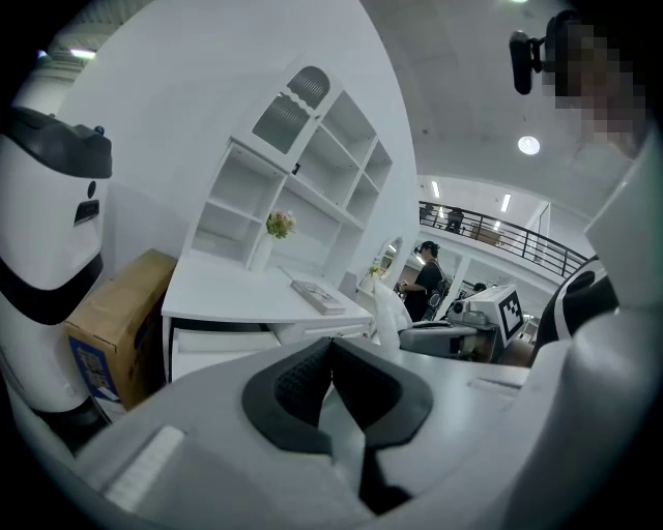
camera-to-drawer seen at (222,348) distance: 17.1 inches
closest to lens, the surface at (341,153) or the surface at (300,237): the surface at (341,153)
closer: the surface at (368,324) or the surface at (357,260): the surface at (368,324)
distance camera to the surface at (365,273): 75.0 inches
closest to lens, the surface at (237,173) or the surface at (420,341): the surface at (420,341)
